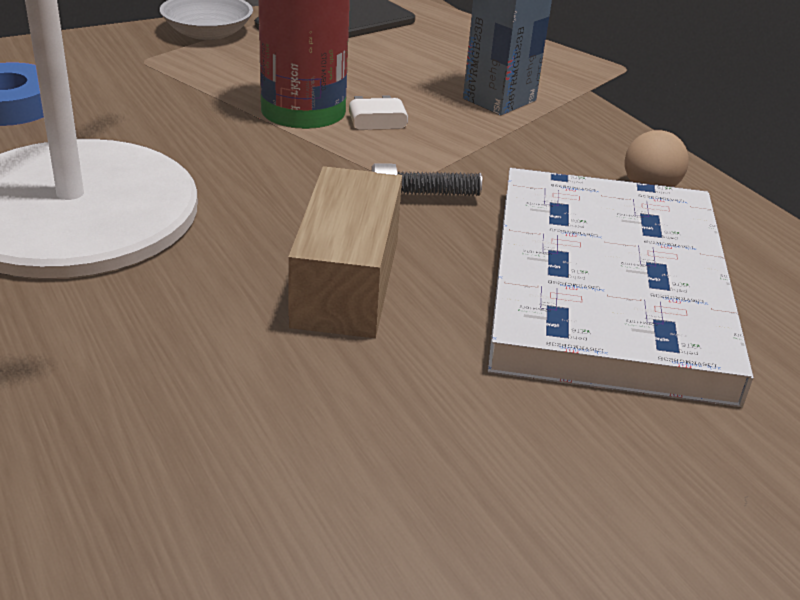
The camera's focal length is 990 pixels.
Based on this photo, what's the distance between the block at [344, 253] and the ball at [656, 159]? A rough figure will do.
Approx. 26 centimeters
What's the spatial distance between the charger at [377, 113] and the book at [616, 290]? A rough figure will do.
Approx. 27 centimeters
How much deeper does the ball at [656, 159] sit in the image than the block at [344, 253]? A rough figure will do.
Approx. 14 centimeters
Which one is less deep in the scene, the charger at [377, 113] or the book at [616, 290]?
The book
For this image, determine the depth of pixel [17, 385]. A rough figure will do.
Approx. 49 centimeters
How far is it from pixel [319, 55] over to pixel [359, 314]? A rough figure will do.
Approx. 26 centimeters
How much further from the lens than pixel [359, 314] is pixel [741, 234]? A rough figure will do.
Approx. 12 centimeters
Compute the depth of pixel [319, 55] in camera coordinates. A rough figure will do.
Approx. 70 centimeters
